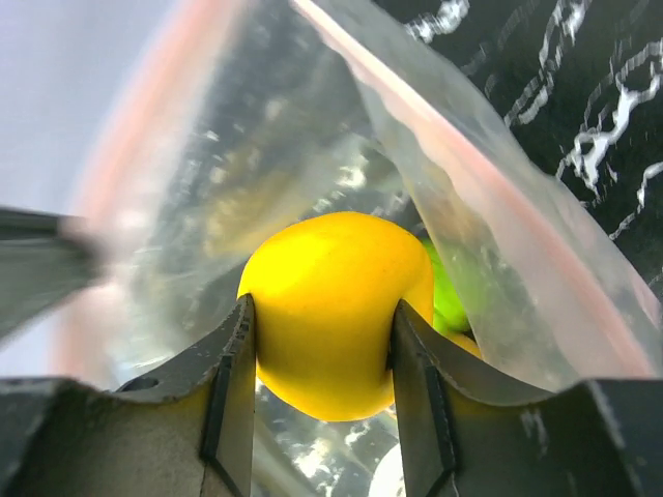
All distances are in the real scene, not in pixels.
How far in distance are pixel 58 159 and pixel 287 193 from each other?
290 mm

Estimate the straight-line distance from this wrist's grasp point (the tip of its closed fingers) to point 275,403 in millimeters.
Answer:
331

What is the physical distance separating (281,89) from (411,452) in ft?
1.31

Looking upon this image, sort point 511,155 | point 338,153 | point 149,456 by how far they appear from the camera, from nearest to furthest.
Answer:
point 149,456 → point 511,155 → point 338,153

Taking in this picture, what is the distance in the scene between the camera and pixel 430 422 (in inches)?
3.16

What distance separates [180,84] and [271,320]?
48.2 centimetres

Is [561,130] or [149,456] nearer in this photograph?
[149,456]

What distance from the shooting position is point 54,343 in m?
0.62

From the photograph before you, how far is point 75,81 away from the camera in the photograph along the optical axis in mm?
442

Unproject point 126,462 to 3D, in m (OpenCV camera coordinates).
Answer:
(-0.025, 0.025, 0.048)

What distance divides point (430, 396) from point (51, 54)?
51.2 cm

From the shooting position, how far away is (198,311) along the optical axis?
50.8cm

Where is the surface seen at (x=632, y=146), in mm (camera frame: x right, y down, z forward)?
(194, -70, 262)

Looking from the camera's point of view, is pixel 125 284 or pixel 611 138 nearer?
pixel 611 138

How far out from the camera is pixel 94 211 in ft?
1.81

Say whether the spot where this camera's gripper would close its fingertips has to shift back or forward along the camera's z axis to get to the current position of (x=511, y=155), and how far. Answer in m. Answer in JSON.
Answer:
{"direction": "forward", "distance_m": 0.153}

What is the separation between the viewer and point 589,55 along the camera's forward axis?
0.27 meters

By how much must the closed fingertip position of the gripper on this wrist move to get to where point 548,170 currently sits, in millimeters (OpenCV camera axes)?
(155, -79, 140)

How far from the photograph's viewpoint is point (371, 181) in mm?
368

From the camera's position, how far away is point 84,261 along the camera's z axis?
10.7cm

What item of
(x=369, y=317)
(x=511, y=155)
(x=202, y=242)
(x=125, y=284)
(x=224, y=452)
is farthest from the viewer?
(x=125, y=284)

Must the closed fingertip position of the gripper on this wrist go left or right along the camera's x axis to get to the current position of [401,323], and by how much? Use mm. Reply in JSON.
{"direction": "right", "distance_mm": 21}

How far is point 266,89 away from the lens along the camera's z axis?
434 mm

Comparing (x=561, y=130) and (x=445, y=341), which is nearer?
(x=445, y=341)

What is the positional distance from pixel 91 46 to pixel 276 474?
1.638ft

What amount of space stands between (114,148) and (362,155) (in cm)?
34.4

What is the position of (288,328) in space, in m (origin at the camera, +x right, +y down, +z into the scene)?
(-0.015, 0.024, 0.129)
